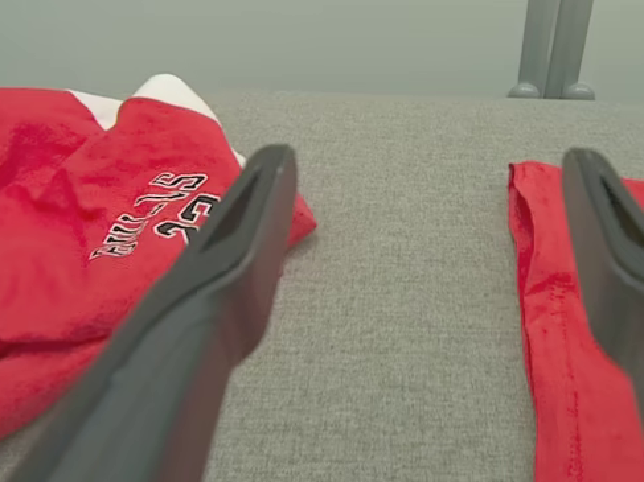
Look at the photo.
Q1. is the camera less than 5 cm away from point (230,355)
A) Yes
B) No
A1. B) No

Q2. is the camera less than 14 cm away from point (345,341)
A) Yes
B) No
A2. B) No

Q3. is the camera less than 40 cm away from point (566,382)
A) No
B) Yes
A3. B) Yes

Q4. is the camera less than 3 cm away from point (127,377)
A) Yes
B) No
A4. B) No

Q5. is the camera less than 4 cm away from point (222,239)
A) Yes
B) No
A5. B) No

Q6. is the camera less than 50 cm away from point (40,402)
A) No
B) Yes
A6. B) Yes

